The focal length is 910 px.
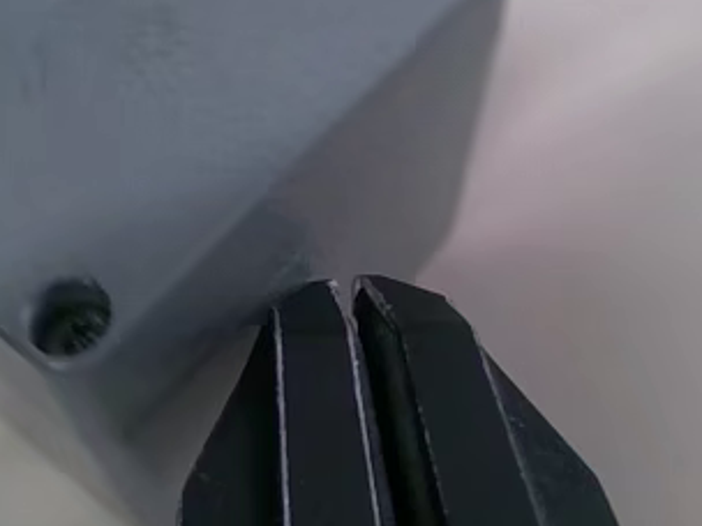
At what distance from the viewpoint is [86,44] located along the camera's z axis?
87 mm

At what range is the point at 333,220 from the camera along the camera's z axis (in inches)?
3.47

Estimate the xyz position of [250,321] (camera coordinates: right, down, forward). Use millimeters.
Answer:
(-9, 5, 83)

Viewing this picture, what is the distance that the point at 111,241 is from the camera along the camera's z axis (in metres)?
0.073

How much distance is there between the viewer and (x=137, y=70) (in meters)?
0.086

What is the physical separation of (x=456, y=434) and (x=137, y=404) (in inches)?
1.12

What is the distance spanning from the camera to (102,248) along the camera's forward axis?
72 mm

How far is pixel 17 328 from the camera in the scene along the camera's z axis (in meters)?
0.068

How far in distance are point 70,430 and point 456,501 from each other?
0.035 metres

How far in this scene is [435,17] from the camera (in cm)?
9.4

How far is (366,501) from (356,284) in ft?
0.104

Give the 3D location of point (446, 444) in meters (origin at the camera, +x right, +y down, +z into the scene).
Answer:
(0.007, 0.014, 0.068)

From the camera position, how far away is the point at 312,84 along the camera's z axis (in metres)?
0.083

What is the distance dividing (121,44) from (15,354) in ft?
0.111

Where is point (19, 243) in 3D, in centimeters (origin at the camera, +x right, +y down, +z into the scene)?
(-2.8, -0.2, 7.4)

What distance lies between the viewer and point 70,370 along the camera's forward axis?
0.217 ft
